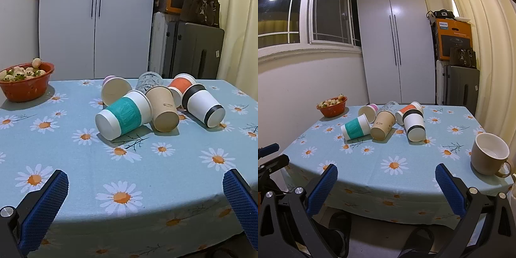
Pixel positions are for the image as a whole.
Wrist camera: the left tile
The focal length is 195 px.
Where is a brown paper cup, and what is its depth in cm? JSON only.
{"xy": [162, 109], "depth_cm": 36.7}
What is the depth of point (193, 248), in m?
0.35
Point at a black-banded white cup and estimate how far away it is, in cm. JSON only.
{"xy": [203, 104], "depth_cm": 40.9}
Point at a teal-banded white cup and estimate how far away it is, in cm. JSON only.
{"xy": [123, 115], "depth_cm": 33.3}
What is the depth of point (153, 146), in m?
0.34
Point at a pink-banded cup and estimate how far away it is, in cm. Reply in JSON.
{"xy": [115, 90], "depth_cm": 44.2}
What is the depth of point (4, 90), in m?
0.41
